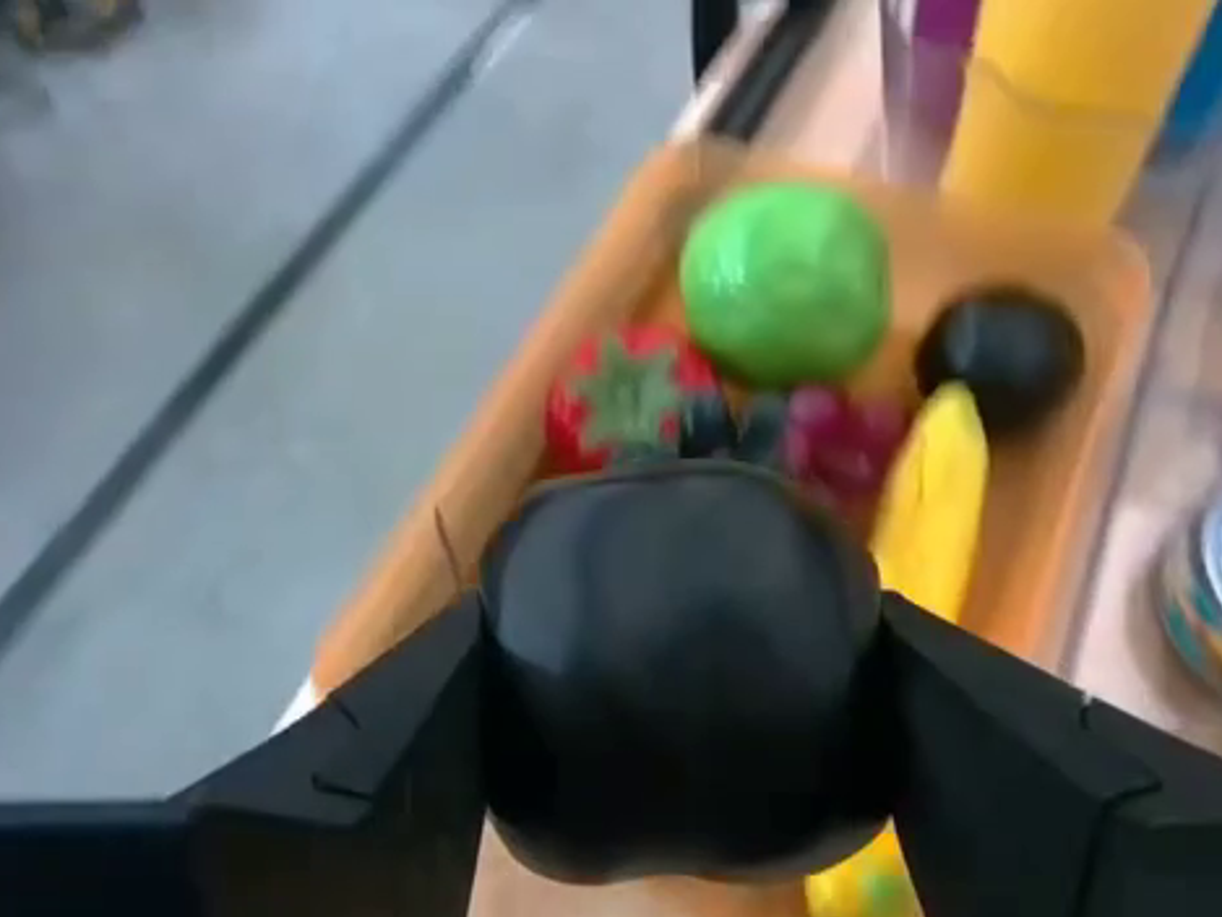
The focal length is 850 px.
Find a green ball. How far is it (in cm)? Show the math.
Pixel: (782, 274)
Edges: (678, 283), (889, 283)
Size in the image = 889 - 678 = 211 px
Real size: about 7.5 cm
Distance from the camera = focal length * real size / size in the image = 850 * 7.5 / 211 = 30.2 cm
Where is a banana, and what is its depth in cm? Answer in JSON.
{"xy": [934, 496], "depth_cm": 27.1}
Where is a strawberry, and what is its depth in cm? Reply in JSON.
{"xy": [616, 405], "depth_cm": 28.4}
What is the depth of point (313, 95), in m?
2.02
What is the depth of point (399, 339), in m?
1.57
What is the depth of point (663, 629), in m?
0.09
